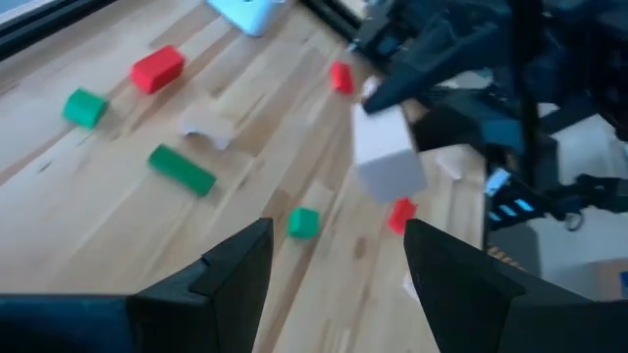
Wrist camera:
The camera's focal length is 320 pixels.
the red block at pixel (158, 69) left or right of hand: Left.
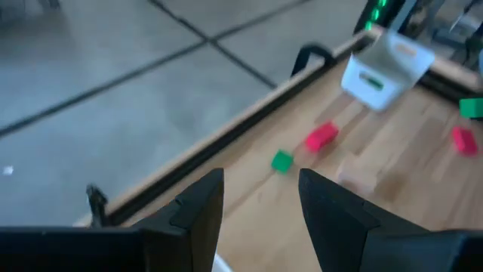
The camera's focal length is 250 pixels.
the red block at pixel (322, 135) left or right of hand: Right.
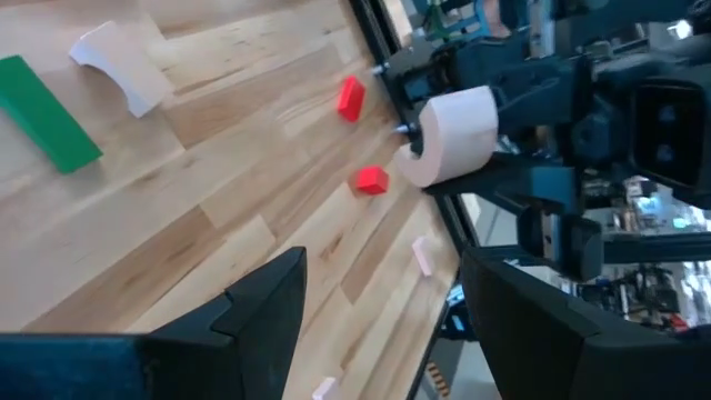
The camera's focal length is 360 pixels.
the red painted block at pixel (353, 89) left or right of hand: Left.
